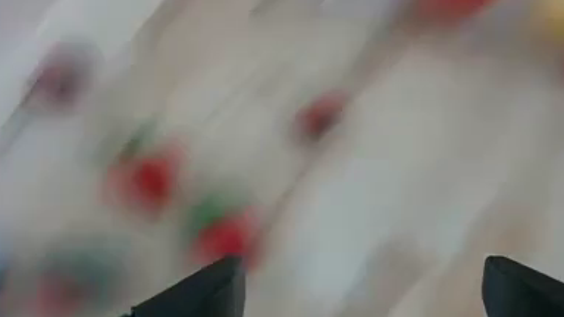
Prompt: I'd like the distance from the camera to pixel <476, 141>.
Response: 0.279 meters

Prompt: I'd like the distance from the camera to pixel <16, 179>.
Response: 0.248 meters

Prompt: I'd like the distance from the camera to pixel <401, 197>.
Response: 0.266 meters

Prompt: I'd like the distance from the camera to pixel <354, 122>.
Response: 0.274 meters

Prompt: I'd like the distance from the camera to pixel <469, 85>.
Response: 0.288 meters

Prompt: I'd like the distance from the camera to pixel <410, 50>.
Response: 0.290 meters

